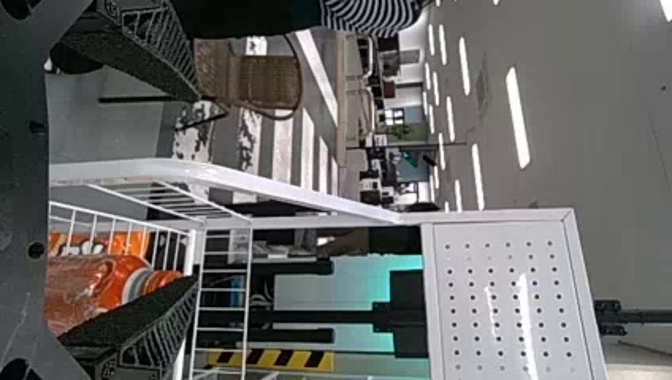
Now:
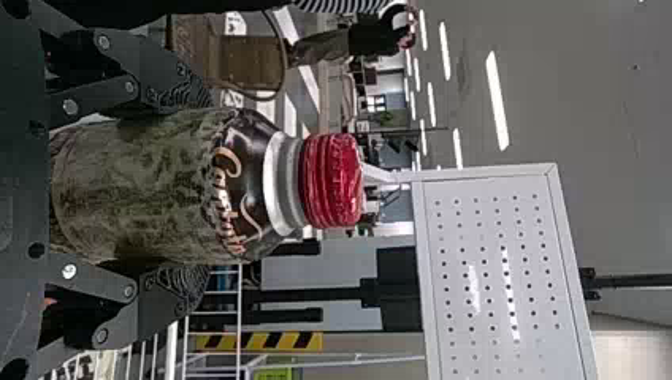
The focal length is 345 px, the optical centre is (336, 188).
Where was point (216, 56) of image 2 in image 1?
[235, 75]
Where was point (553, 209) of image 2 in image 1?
[570, 258]
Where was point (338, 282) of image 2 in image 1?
[350, 304]
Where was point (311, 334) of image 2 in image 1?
[323, 354]
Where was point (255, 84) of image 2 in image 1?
[274, 103]
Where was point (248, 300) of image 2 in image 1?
[260, 318]
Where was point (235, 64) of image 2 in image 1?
[254, 83]
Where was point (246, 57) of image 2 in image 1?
[265, 77]
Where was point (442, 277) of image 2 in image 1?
[452, 325]
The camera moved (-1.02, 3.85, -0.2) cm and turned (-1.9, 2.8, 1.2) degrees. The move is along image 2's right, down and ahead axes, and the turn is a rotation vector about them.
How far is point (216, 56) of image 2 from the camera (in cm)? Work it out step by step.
Match in image 1: (235, 75)
Lens distortion: small
Without the rotation = (235, 75) rotated by (1.9, -2.8, -1.2) degrees = (213, 63)
Disparity in y = 63 - 56 = 7 px, too small to triangulate
Estimated depth ~ 184.0 cm
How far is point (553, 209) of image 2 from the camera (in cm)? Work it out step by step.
Match in image 1: (570, 258)
Lens distortion: small
Without the rotation = (570, 258) rotated by (1.9, -2.8, -1.2) degrees = (546, 240)
Disparity in y = 240 - 209 = 31 px
Pixels from centre = 240 - 188 = 52 px
Depth = (focal length * move down - pixels from centre * move ahead) / disparity = (345 * 3.85 - 52 * (-0.2)) / 31 = (1328.25 - (-10.4)) / 31 = 1338.65 / 31 = 43.2 cm
